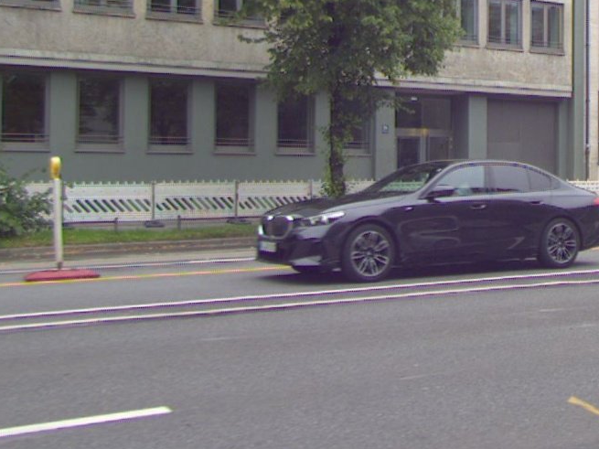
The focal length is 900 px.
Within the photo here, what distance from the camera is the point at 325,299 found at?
885 centimetres

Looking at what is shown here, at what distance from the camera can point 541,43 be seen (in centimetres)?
3010

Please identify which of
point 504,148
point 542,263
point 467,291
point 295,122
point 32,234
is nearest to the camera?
point 467,291

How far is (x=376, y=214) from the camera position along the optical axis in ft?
36.8

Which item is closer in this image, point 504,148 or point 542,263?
point 542,263

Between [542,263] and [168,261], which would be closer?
[542,263]

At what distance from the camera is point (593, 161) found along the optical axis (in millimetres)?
31249

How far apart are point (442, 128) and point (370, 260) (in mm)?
18470

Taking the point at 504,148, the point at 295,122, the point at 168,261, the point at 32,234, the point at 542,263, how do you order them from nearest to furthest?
the point at 542,263, the point at 168,261, the point at 32,234, the point at 504,148, the point at 295,122

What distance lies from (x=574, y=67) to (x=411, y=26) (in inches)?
425

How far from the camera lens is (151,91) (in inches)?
1234

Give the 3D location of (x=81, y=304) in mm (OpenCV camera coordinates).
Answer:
(-1982, 697, 9044)

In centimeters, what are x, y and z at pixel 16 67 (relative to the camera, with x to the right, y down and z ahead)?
(-718, -398, 2481)

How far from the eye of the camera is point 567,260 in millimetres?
12529

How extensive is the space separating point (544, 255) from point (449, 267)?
6.79 feet

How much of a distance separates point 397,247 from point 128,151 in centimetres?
1605

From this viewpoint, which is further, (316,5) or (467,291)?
(316,5)

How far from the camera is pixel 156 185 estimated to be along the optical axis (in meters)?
24.4

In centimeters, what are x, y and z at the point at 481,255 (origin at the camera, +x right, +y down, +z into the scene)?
(270, 46, 1323)

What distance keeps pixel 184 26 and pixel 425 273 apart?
16.7 metres

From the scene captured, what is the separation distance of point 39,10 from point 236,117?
905 centimetres

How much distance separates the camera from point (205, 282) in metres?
10.9

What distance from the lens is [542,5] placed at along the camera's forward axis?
3012cm
